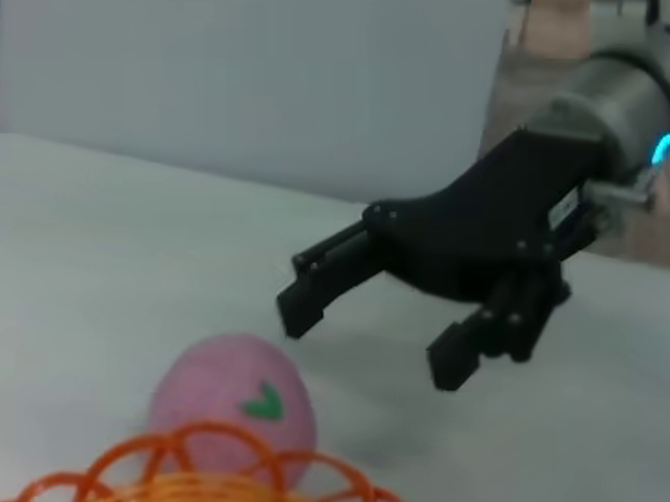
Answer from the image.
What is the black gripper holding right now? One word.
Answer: Nothing
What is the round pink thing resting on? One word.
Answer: Table
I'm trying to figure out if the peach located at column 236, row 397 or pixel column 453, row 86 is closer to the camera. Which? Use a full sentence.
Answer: Of the peach located at column 236, row 397 and pixel column 453, row 86, the lower depth value goes to the peach located at column 236, row 397.
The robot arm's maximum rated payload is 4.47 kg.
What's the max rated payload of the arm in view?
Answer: The arm's maximum rated payload is 4.47 kg.
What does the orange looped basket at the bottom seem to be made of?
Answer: Probably plastic
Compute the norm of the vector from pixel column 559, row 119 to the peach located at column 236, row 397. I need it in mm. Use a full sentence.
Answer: The estimated distance from the peach located at column 236, row 397 to pixel column 559, row 119 is 190 millimetres.
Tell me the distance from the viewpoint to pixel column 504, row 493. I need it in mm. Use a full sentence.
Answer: The z-distance from the camera to pixel column 504, row 493 is 456 millimetres.
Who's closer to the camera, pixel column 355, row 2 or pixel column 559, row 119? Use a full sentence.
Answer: Of pixel column 355, row 2 and pixel column 559, row 119, the shallower in depth is pixel column 559, row 119.
